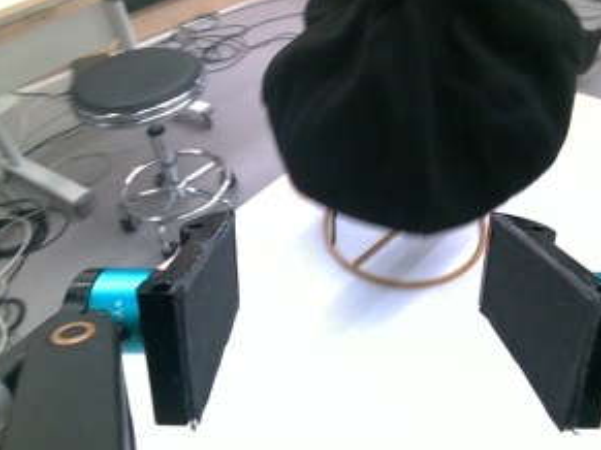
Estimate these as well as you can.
* **farther from lens, the point at column 222, row 11 or the point at column 147, row 215:** The point at column 222, row 11.
* **depth to the point at column 54, row 256:** 4.4 feet.
* **camera-to-point at column 191, row 186 distance:** 4.6 feet.
* **the point at column 222, row 393 depth from viewpoint:** 1.1 feet.
* **distance from camera to the point at column 38, row 93:** 6.8 feet.
